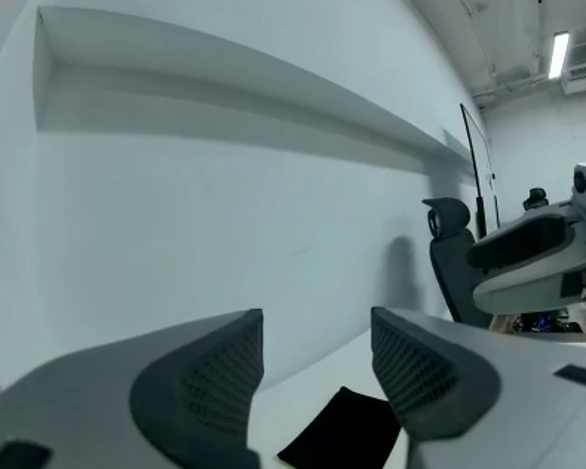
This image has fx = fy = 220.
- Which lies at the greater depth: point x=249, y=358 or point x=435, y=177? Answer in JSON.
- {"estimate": "point x=435, y=177"}
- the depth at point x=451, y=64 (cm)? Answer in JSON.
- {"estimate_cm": 189.9}
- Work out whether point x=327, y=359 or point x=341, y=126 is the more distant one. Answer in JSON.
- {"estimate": "point x=341, y=126"}
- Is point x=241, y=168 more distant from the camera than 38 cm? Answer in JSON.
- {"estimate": true}
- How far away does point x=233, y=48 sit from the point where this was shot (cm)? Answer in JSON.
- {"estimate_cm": 34.5}
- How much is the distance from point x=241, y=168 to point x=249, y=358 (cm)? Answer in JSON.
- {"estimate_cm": 48.6}
